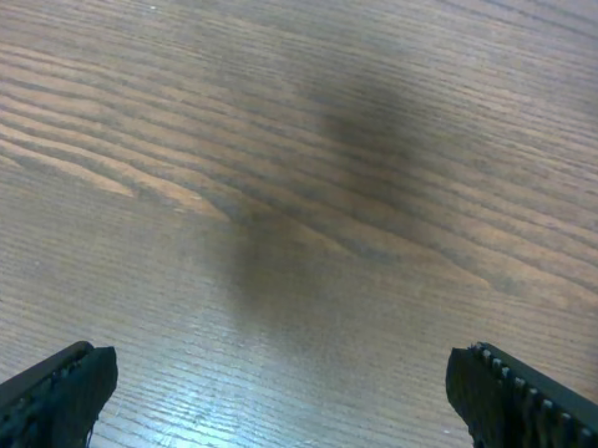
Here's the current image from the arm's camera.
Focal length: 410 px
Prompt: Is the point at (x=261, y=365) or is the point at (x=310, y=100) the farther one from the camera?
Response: Between the point at (x=261, y=365) and the point at (x=310, y=100), the more distant from the lens is the point at (x=310, y=100).

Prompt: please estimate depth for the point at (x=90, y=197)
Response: The distance from the camera to the point at (x=90, y=197) is 9.6 inches.

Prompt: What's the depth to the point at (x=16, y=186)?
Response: The estimated depth of the point at (x=16, y=186) from the camera is 9.5 inches.

